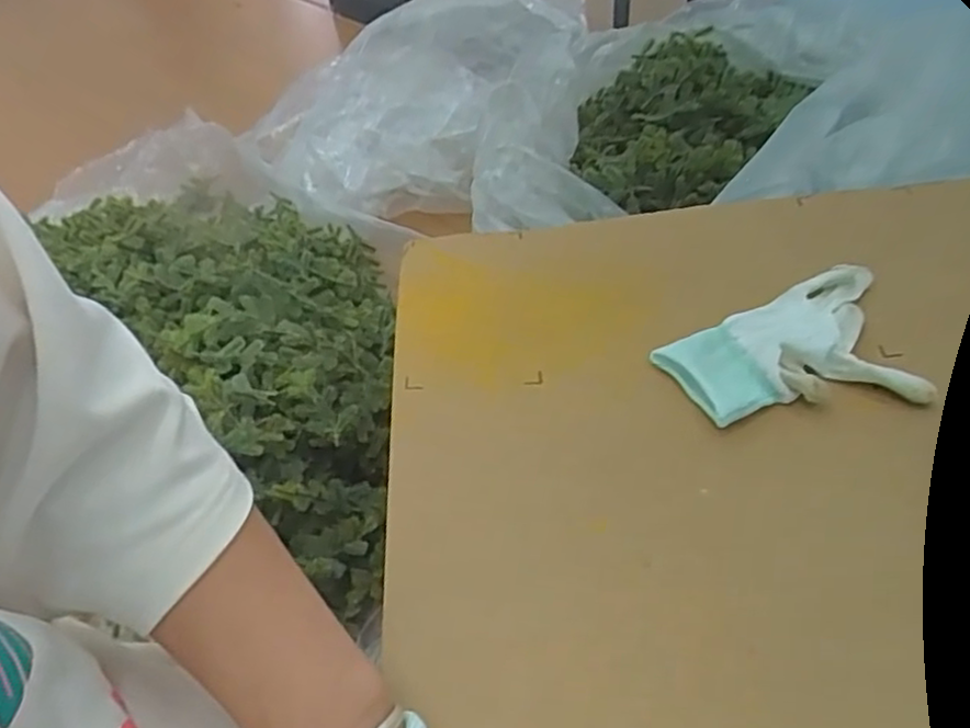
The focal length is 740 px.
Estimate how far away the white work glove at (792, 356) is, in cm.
50.0
